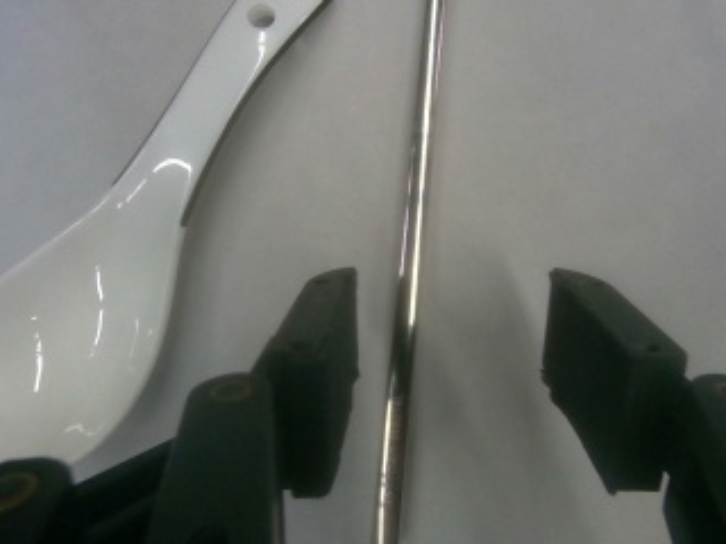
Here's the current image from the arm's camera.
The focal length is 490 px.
Give the depth of the metal chopstick located at (409, 282) relative to the camera. Measure in millimetres. Use a full sentence.
Answer:
The distance between the lens and the metal chopstick located at (409, 282) is 123 mm.
In the actual world, the metal chopstick located at (409, 282) is how far from the surface at (137, 289), in millimetres? Use a full sentence.
Answer:
The segment joining the metal chopstick located at (409, 282) and the surface at (137, 289) has a length of 62 mm.
Looking at this photo, is the surface at (640, 91) farther from the camera than the surface at (625, 422)? Return a boolean.
Answer:
True
Need depth of the surface at (475, 164) from the camera. Measure in millimetres. Use a full sentence.
Answer:
Along the camera's viewing axis, the surface at (475, 164) is 121 mm out.
Depth estimate for the surface at (137, 289), please. Measure in millimetres. Use a full sentence.
Answer:
The distance from the camera to the surface at (137, 289) comes out to 115 mm.
Seen from the camera, which is farther off, the surface at (391, 166) or the surface at (348, 320)? Use a full sentence.
Answer:
Depth comparison of the surface at (391, 166) and the surface at (348, 320): the farther is the surface at (391, 166).
What's the distance from my viewpoint to the surface at (332, 23), in millimetres? Use a full sentence.
Answer:
From the viewpoint of this photo, the surface at (332, 23) is 124 mm away.
